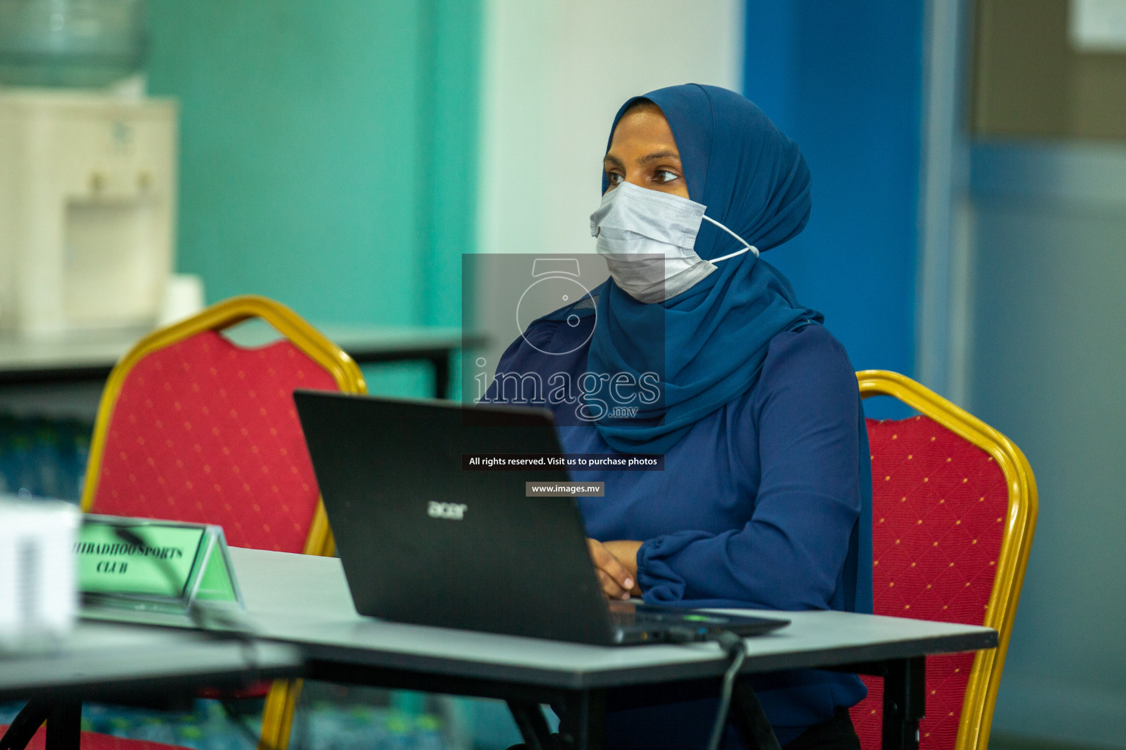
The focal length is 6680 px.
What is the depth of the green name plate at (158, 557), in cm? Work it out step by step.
Edges: (75, 558), (233, 571)
Physical size ≈ 20.1 cm
Apparent size = √((233 - 75)² + (571 - 558)²) = 159 px
Distance = focal length · physical size / apparent size = 6680 · 20.1 / 159 = 844.5 cm
